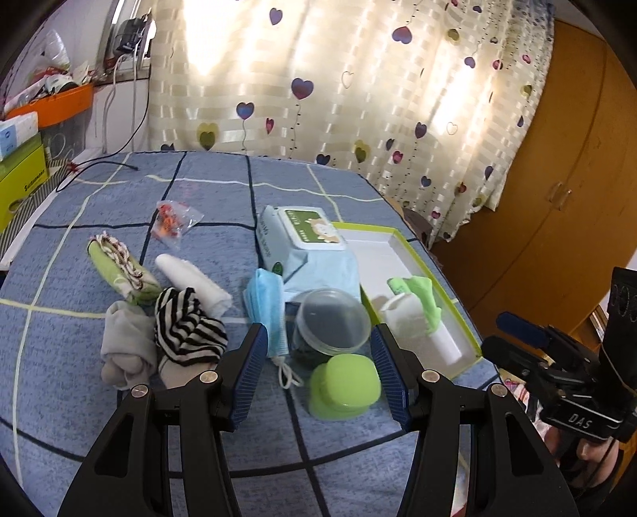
### I need to know which of the grey sock at (x=123, y=341) and the white roll at (x=193, y=280) is farther from the camera.
The white roll.

### What distance separates the wipes pack at (x=302, y=235) from the camera? Report lengths in millimeters. A rough figure will do.
272 mm.

### In terms of distance to the camera, which is greater: the striped sock at (x=186, y=325) or the blue mask at (x=264, y=306)?
The blue mask.

### Distance of the small bag at (x=172, y=219) from the lens? Report lengths in millimeters. A rough figure will do.
288 mm.

### Need the closer of the point at (x=372, y=413) and the point at (x=125, y=282) to the camera.
The point at (x=125, y=282).

### From where this photo was taken, how far away is the green lid at (x=344, y=388)? Report lengths in millimeters. A rough figure will do.
171 mm.

### Which is the more distant of the point at (x=440, y=193) and the green roll at (x=119, y=271)?
The point at (x=440, y=193).

